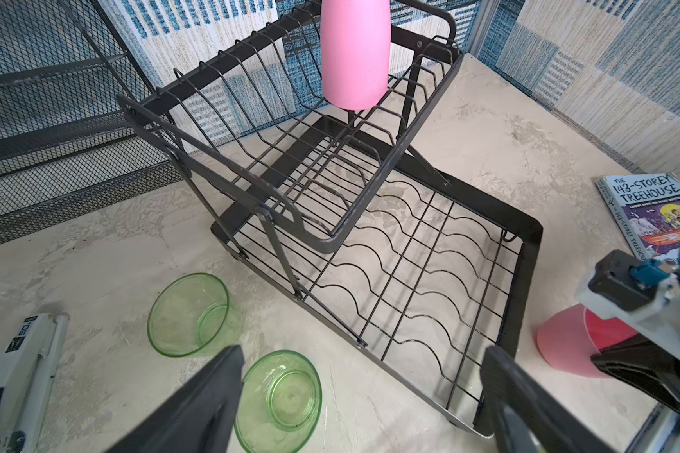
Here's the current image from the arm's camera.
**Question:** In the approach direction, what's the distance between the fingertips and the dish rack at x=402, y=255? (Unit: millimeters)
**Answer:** The dish rack at x=402, y=255: 278 mm.

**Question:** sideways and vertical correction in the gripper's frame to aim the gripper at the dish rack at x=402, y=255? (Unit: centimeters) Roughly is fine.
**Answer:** You'd move 6 cm right and 16 cm down.

